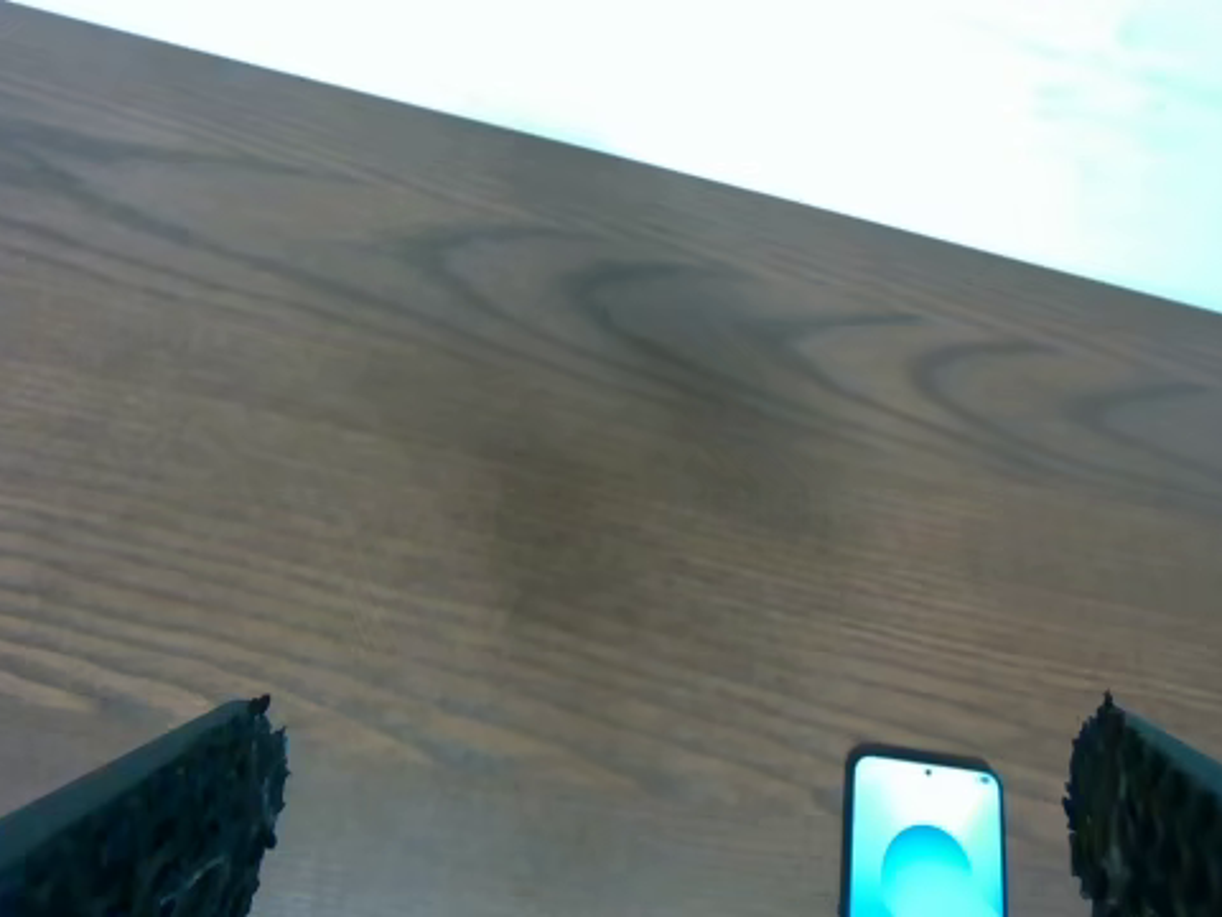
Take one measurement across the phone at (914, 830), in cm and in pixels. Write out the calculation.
True size: about 7.6 cm
Edge pixels: (843, 830), (1004, 830)
Size in the image = 1004 - 843 = 161 px
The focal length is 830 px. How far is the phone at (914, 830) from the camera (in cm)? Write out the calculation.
Depth = focal length * true size / size in the image = 830 * 7.6 / 161 = 39.2 cm
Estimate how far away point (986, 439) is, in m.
0.477
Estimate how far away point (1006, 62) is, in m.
0.416
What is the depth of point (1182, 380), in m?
0.530
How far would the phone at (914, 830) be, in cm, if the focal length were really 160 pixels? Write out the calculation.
Depth = focal length * true size / size in the image = 160 * 7.6 / 161 = 7.6 cm
